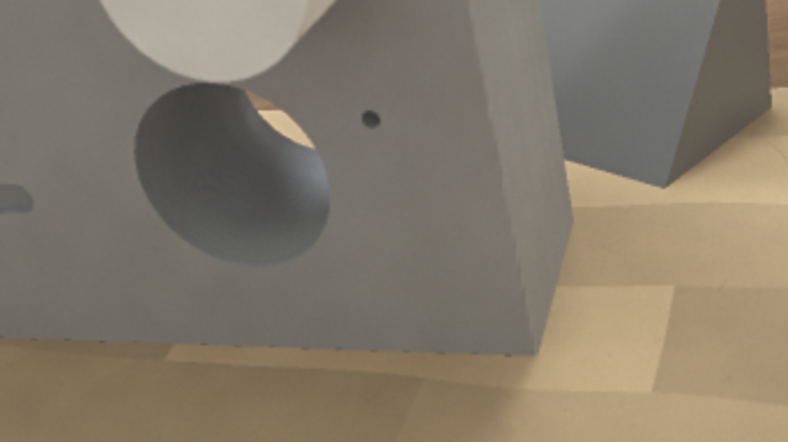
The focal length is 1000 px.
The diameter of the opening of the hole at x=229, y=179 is 5.0 cm.
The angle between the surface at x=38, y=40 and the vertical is 0 deg.
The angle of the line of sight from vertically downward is 60 deg.
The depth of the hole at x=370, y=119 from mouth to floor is 0.5 cm.
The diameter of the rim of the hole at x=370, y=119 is 0.4 cm.
